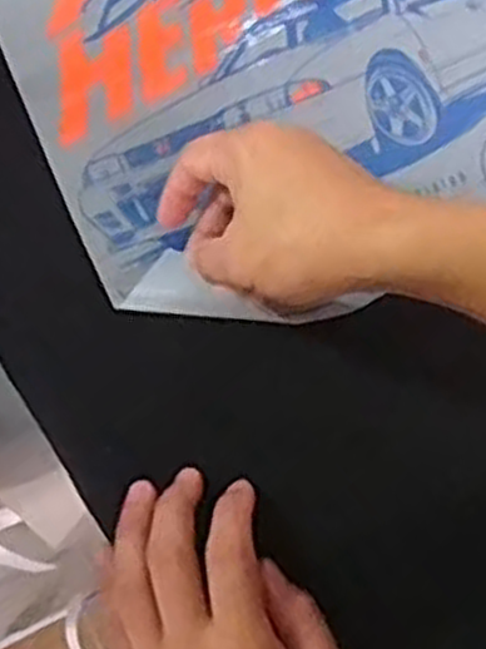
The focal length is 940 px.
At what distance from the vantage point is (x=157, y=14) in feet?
1.761

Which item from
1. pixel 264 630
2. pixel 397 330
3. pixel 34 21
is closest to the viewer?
pixel 264 630

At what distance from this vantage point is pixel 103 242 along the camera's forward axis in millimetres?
499

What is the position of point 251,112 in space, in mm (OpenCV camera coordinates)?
(4, -117, 513)

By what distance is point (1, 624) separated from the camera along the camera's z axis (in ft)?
3.353

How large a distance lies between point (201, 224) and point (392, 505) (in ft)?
0.586

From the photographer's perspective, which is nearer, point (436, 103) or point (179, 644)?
point (179, 644)

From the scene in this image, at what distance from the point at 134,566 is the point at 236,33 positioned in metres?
0.294

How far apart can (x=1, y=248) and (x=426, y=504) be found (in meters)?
0.266

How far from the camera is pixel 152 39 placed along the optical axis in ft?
1.747

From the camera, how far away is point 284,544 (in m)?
0.499

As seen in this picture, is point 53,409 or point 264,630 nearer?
point 264,630

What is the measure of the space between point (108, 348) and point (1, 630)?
636 millimetres

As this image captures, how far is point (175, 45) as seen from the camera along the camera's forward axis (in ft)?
1.738

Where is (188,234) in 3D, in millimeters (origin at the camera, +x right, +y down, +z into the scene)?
(-28, -47, 487)

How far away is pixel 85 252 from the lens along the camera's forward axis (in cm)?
50.0

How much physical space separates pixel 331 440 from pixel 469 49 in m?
0.232

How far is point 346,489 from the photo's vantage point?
501 mm

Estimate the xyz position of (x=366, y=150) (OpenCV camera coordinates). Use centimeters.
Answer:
(6.7, -9.4, 50.3)

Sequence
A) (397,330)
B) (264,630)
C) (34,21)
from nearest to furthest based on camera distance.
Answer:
(264,630), (397,330), (34,21)

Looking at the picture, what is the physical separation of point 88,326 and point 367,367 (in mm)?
147

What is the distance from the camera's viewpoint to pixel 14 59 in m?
0.531
